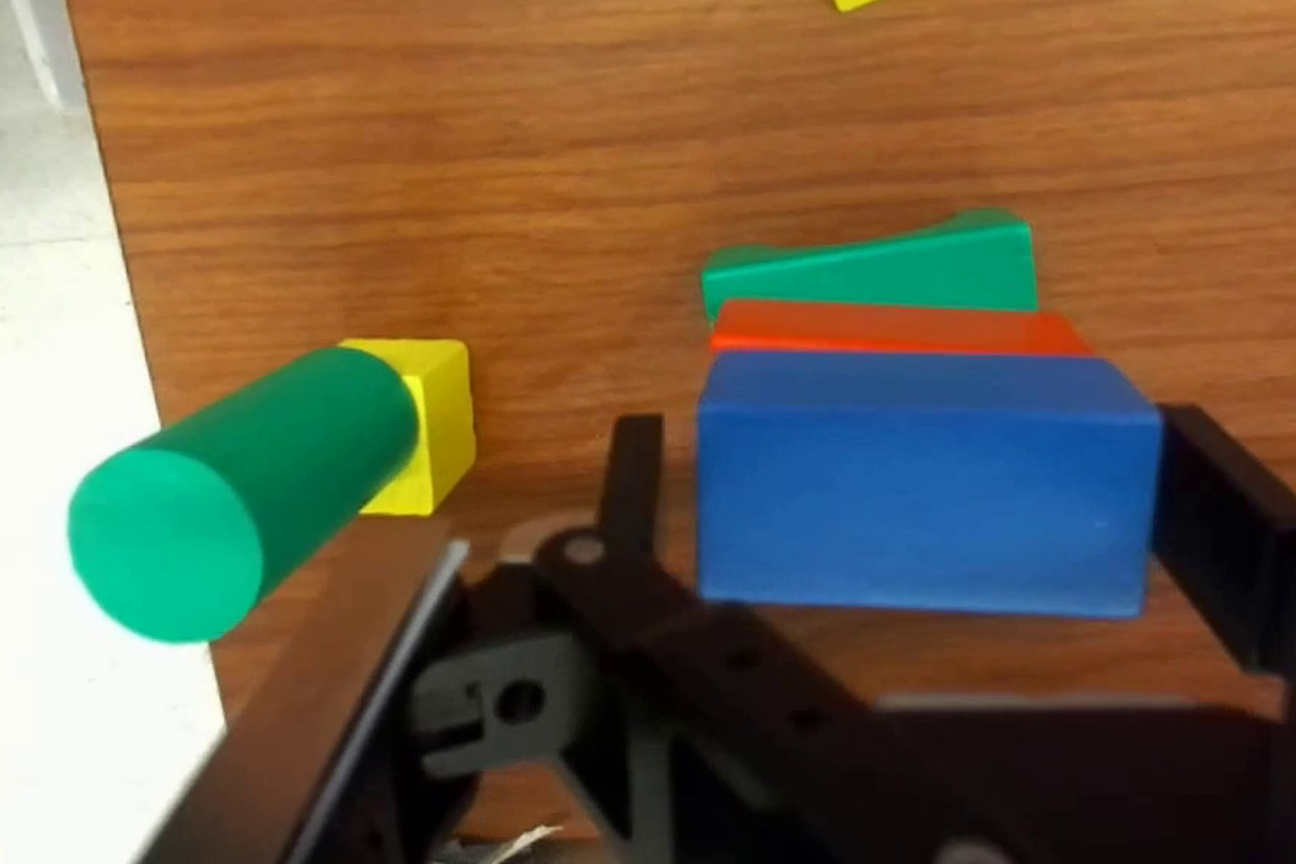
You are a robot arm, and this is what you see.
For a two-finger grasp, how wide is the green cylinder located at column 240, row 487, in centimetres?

2.9 centimetres

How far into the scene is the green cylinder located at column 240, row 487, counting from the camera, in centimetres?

14.9 centimetres

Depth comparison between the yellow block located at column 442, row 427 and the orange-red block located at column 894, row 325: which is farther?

the yellow block

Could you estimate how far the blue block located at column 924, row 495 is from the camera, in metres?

0.139 metres

